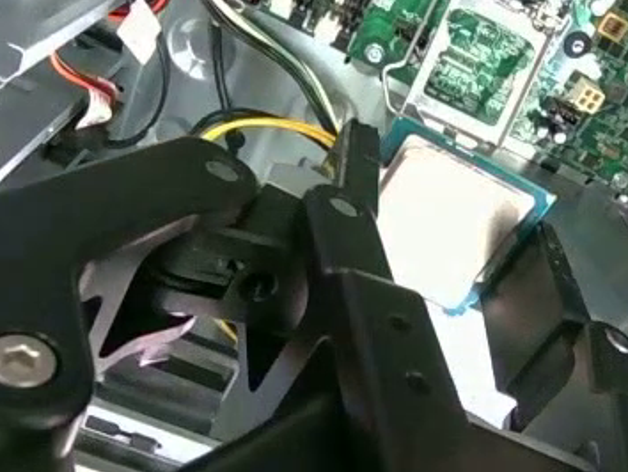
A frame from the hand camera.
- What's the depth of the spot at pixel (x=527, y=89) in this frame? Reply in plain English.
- Relative to the camera, the spot at pixel (x=527, y=89) sits at a depth of 12.1 inches.
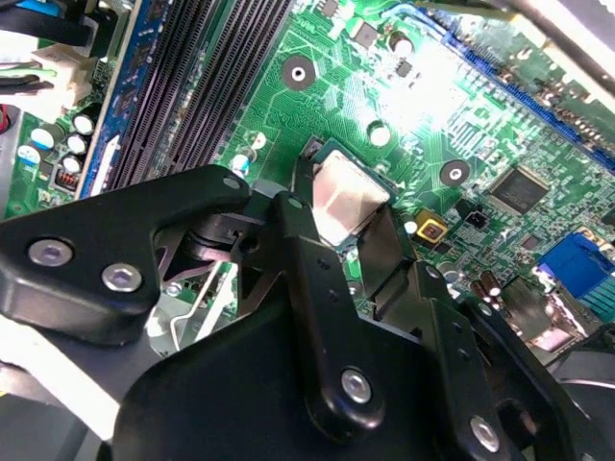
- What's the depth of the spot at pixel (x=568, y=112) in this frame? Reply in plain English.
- Relative to the camera, the spot at pixel (x=568, y=112) sits at a depth of 3.9 inches.
